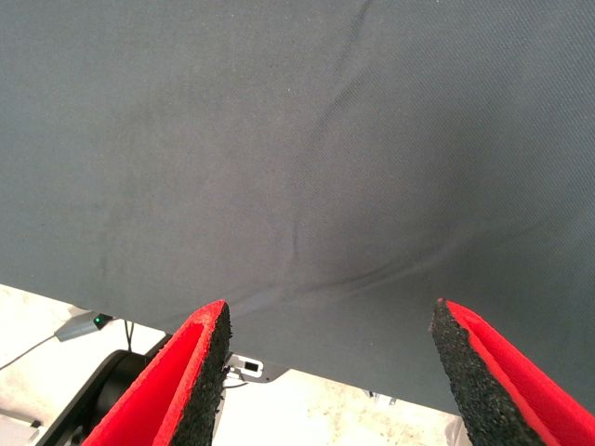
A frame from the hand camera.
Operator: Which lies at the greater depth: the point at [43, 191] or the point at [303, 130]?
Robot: the point at [43, 191]
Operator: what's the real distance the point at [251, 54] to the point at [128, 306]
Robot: 7.0 inches
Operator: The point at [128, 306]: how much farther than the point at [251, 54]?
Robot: 2.7 inches
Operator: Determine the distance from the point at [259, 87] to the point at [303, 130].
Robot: 1.2 inches
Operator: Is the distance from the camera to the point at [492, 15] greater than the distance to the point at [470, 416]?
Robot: yes
